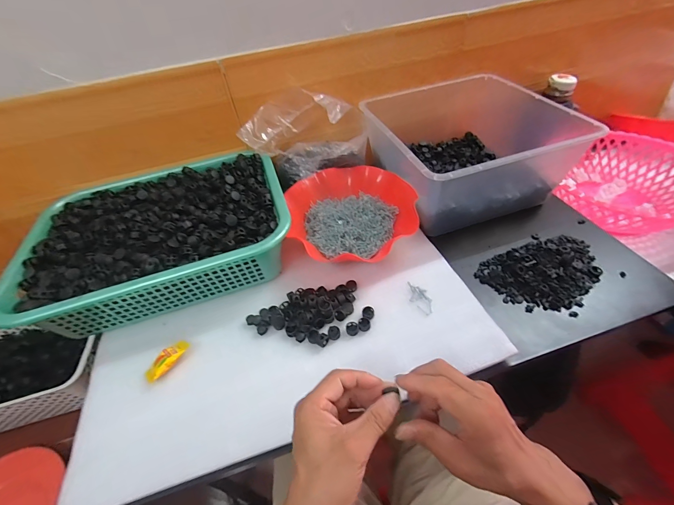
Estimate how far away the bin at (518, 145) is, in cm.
57.6
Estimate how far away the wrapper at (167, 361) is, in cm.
39.9
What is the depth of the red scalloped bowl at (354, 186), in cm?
52.6
